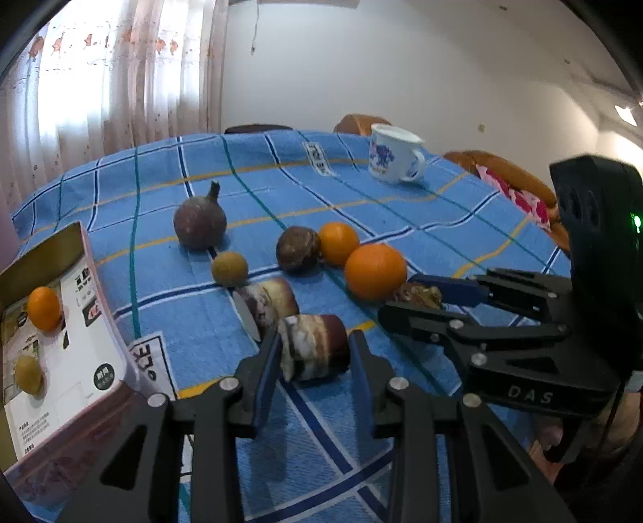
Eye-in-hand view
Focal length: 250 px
Checking: how far is the spot at pixel <168, 173> from my camera right now?
1) 0.149m
2) 0.307m
2
Give the depth of the spot at pixel <502, 148> relative to the camera.
1) 2.064m
2) 1.057m
3) 0.541m
4) 0.277m
1
Estimate how far from the lens the desk at <402, 209> is.
1) 0.320m
2) 0.079m
3) 0.159m
1
Which one's further back, the large orange at <376, 272> or the dark fruit at <298, 248>?
1) the dark fruit
2) the large orange
1
Answer this for the image: the spot at pixel <277, 259> closer to the camera than the spot at pixel <514, 217>?
1) No
2) Yes
2
